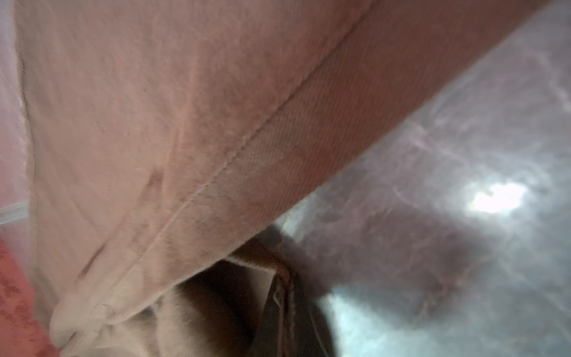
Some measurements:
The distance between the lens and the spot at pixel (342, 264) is 8.2 centimeters.
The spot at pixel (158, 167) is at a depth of 11.1 centimeters.
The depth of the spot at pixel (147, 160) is 11.6 centimeters.
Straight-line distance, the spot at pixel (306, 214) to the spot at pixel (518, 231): 6.1 centimeters.
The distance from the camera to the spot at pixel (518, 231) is 5.4 centimeters.
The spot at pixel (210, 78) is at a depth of 8.0 centimeters.
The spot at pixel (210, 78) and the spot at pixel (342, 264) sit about 8.8 centimeters from each other.
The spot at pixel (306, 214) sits 8.4 centimeters from the camera.
